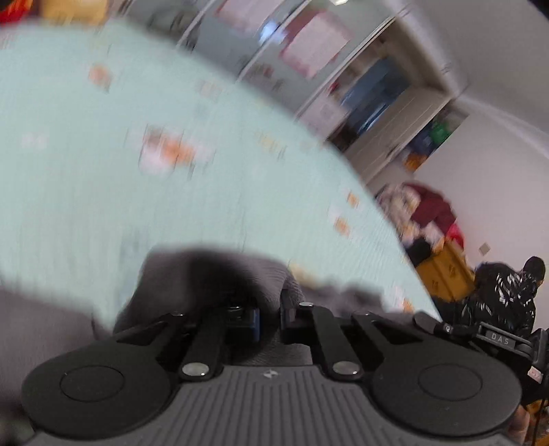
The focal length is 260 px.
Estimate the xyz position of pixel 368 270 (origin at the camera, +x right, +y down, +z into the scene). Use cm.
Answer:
(26.8, 10.1, 66.1)

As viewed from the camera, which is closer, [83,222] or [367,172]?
[83,222]

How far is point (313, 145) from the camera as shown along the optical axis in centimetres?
132.7

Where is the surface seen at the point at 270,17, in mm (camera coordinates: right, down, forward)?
(2, -1889, 1644)

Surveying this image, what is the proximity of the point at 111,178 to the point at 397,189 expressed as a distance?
6.452 feet

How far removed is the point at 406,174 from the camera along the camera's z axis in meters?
2.522

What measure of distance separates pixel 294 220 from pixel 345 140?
4.695 metres

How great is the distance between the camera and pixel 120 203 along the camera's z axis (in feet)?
0.905

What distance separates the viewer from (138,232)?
269 mm

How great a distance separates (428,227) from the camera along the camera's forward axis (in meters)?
1.511

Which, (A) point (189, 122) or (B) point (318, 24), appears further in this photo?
(B) point (318, 24)

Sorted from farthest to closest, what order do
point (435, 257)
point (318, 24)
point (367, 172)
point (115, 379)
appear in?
point (367, 172) → point (318, 24) → point (435, 257) → point (115, 379)

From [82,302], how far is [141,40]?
126.7cm

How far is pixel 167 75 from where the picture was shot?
0.682 meters

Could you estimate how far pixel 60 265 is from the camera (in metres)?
0.177

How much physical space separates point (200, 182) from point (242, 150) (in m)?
0.262

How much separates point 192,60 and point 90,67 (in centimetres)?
79.9

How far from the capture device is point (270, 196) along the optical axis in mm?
562

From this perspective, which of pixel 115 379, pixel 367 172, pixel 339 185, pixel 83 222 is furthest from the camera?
pixel 367 172

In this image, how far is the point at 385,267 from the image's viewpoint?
30.54 inches

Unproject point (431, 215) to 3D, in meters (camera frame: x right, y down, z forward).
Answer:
(1.127, -0.123, 1.536)

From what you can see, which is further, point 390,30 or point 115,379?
point 390,30

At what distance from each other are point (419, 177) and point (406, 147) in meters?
0.469
